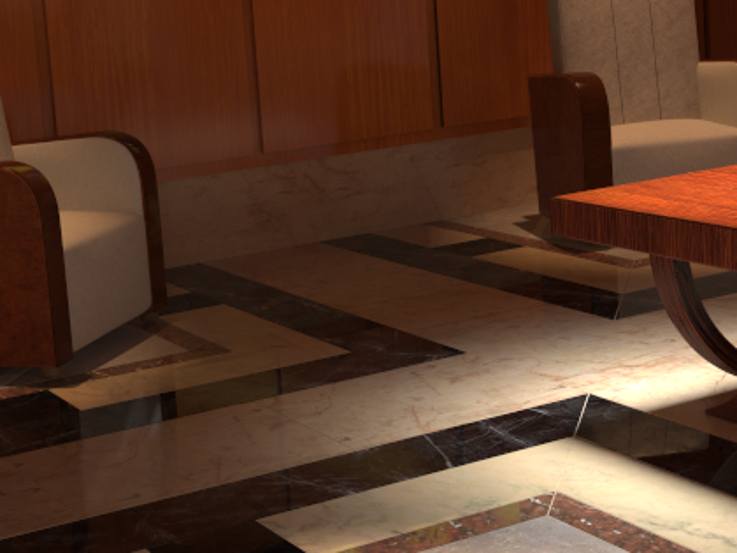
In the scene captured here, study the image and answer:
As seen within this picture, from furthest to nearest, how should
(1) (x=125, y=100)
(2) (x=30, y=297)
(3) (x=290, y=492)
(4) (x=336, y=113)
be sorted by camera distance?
(4) (x=336, y=113) → (1) (x=125, y=100) → (2) (x=30, y=297) → (3) (x=290, y=492)

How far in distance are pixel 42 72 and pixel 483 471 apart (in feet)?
8.47

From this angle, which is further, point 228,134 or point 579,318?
point 228,134

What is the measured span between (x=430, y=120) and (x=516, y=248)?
0.76 m

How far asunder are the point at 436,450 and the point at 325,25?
8.71ft

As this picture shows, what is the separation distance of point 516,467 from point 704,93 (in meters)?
2.89

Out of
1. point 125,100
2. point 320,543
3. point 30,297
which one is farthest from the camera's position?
point 125,100

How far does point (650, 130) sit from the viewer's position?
5549 millimetres

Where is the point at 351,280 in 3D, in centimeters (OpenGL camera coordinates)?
(-6, -1, -523)

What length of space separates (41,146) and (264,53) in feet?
3.86

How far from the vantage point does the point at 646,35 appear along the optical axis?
5819mm

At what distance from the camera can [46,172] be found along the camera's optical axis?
4749 mm

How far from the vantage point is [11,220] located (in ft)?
13.5

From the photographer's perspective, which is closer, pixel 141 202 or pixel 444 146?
pixel 141 202

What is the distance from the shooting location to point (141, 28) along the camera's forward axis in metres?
5.38

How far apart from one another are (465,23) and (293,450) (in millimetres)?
2959

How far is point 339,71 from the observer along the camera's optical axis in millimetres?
5827

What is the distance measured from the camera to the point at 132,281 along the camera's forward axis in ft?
15.1

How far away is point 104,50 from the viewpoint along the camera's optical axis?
17.5 feet

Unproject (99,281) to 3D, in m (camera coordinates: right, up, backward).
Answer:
(-0.77, -0.02, -4.39)

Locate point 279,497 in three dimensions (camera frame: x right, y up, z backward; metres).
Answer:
(-0.18, -0.45, -3.24)

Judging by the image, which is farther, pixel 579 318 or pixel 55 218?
pixel 579 318

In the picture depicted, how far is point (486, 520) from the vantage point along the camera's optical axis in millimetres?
3060
